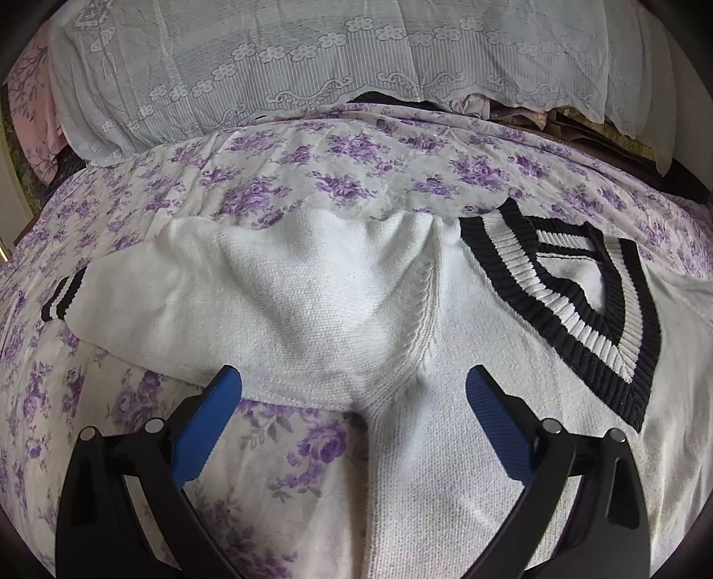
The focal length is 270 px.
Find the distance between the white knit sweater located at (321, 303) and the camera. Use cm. 13.7cm
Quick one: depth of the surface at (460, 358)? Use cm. 13.3cm
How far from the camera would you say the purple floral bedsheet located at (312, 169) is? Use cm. 26.2cm
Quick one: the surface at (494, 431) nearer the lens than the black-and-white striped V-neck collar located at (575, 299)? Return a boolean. true
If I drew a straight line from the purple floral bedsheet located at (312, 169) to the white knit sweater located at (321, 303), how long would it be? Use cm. 18.5cm
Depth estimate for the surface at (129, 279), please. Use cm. 16.5cm
